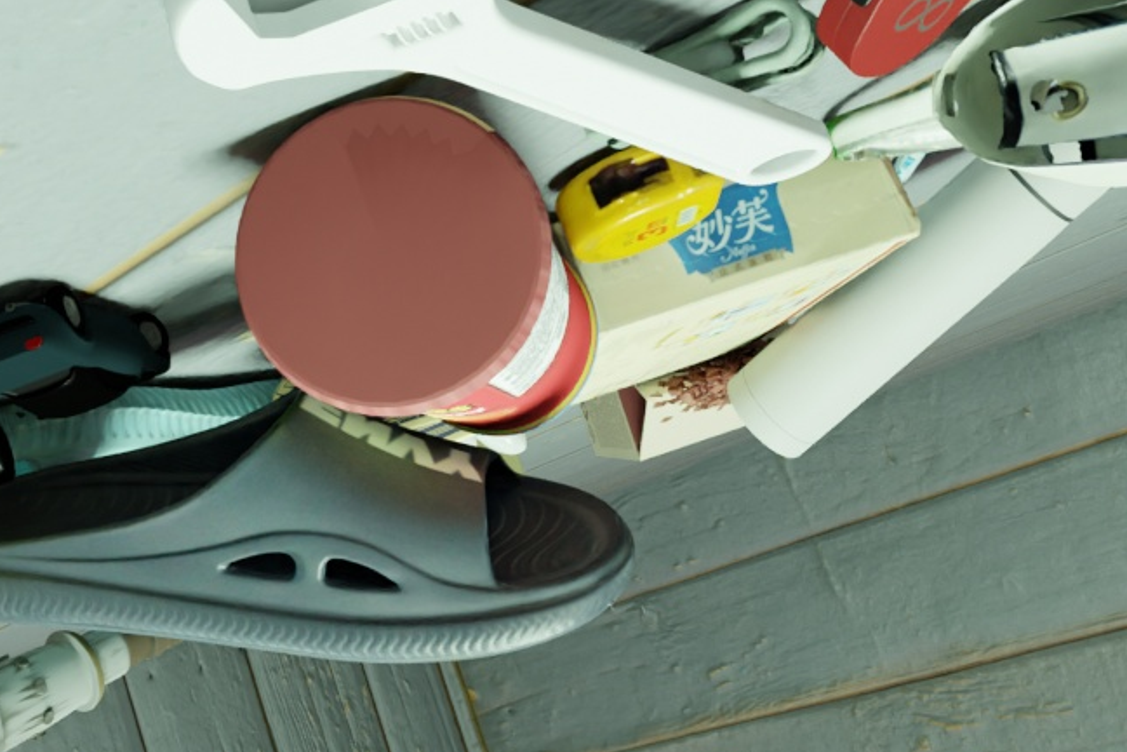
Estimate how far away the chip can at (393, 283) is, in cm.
52.6
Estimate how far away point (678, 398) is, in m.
0.904
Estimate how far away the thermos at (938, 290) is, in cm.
77.7
